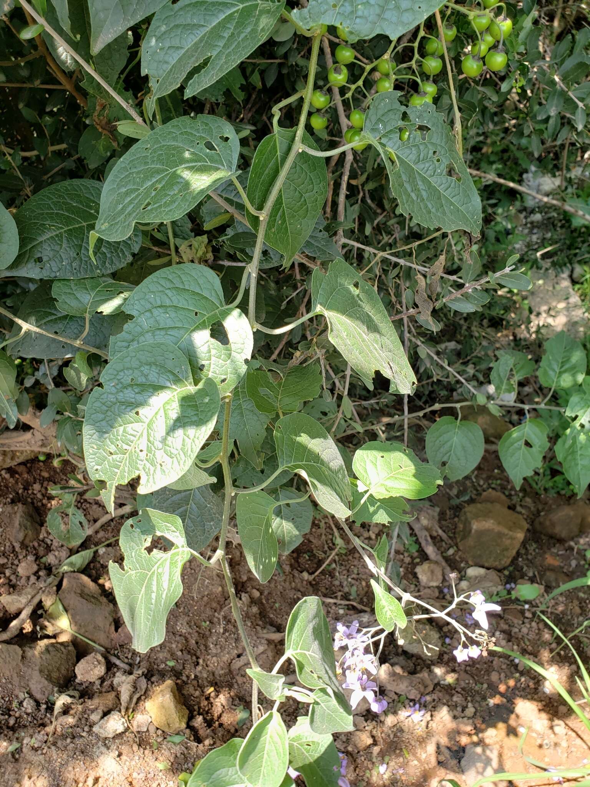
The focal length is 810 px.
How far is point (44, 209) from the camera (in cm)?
44.1
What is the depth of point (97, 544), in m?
0.687
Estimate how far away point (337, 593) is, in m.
0.713
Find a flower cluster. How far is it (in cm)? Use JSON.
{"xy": [358, 666], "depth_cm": 48.4}
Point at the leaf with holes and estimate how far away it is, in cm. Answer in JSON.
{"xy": [146, 419], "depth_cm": 34.7}
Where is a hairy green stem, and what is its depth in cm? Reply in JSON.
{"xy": [281, 181], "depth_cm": 38.4}
